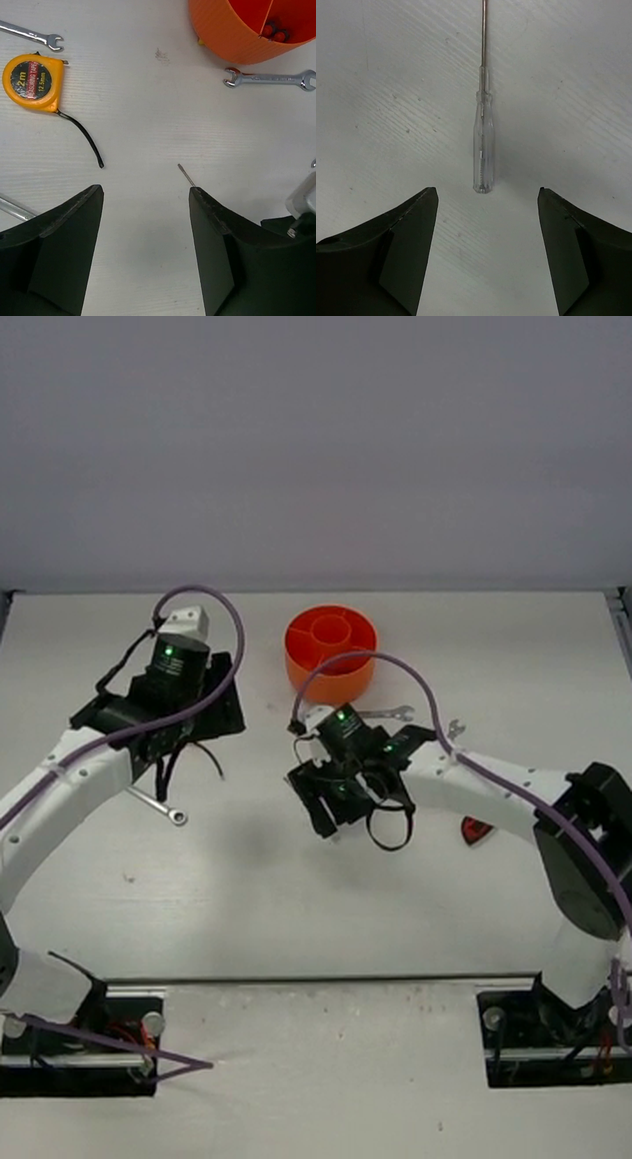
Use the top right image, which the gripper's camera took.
Q: camera to the point at x=382, y=279 distance pls
Use a full sentence.
A: The range from the camera to the point at x=382, y=279 is 75 millimeters.
Q: In this image, which is closer: the point at x=486, y=125 or the point at x=534, y=301? Use a full sentence.
A: Of the point at x=486, y=125 and the point at x=534, y=301, the lower depth value goes to the point at x=486, y=125.
Q: Check which of the point at x=471, y=267 and the point at x=592, y=225 is farther from the camera. Use a full sentence.
A: Of the point at x=471, y=267 and the point at x=592, y=225, the more remote from the camera is the point at x=471, y=267.
Q: Estimate depth: the point at x=503, y=224. Use a full sentence.
A: The camera's distance to the point at x=503, y=224 comes out to 202 millimeters.
